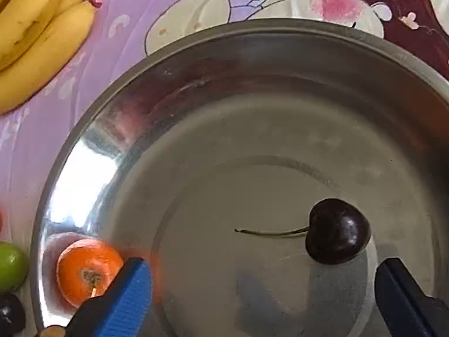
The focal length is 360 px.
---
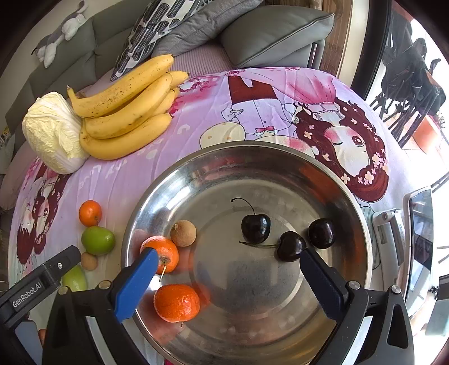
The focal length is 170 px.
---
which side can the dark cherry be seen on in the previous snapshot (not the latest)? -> right
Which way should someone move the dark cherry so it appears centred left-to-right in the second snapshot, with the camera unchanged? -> left
